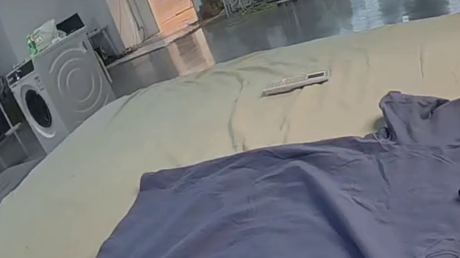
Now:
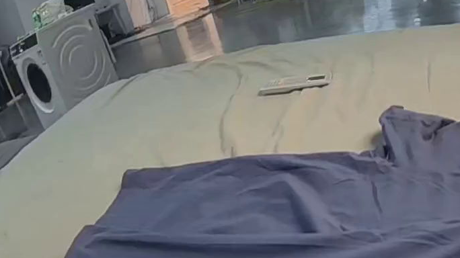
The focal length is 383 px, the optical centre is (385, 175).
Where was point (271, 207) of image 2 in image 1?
[287, 190]
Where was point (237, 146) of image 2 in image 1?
[248, 142]
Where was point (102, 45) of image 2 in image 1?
[98, 66]
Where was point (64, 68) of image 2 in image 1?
[63, 92]
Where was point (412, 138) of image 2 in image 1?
[411, 118]
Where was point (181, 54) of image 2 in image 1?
[174, 70]
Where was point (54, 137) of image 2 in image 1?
[62, 155]
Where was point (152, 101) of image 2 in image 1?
[158, 112]
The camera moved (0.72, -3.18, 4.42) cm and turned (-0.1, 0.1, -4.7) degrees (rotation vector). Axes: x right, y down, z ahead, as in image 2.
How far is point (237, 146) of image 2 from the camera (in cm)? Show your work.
In image 1: (248, 142)
Lens distortion: too large to triangulate
Depth by eye ≈ 61.4 cm
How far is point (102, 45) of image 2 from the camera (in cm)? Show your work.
In image 1: (98, 66)
Lens distortion: too large to triangulate
Depth by eye ≈ 234.0 cm
